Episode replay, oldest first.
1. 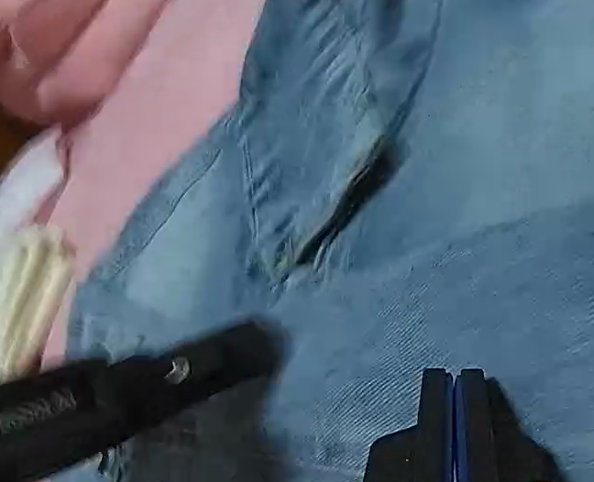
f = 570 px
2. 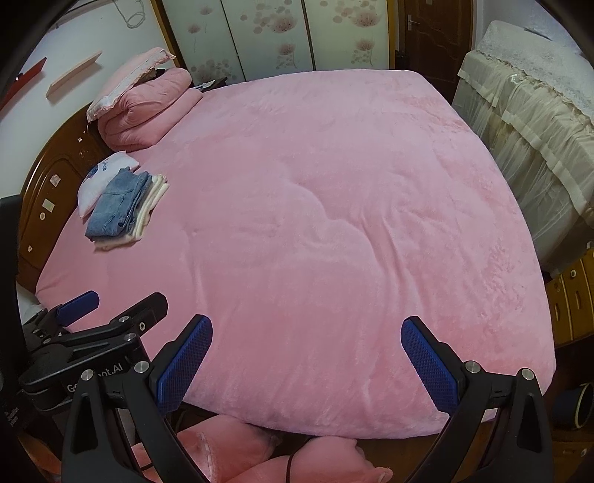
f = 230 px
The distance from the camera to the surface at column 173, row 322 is four hundred ninety-four millimetres.
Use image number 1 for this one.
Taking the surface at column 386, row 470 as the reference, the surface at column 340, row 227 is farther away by one hundred four millimetres.
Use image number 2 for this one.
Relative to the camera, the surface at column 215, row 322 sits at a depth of four hundred ninety-seven millimetres.
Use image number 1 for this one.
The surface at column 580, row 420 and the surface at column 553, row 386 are eleven millimetres apart.
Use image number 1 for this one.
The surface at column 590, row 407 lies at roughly one hundred two millimetres from the camera.
